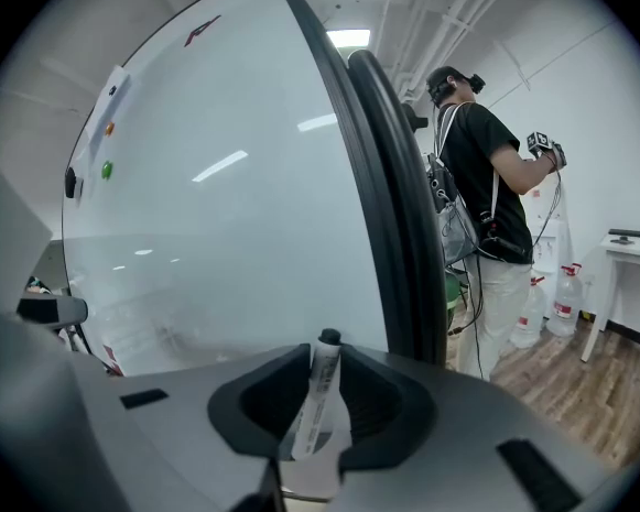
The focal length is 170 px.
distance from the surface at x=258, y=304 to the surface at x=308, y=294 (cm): 3.9
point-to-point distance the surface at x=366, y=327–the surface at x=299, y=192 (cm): 10.0
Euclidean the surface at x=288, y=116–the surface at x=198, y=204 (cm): 9.4
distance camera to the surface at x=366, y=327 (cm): 10.4
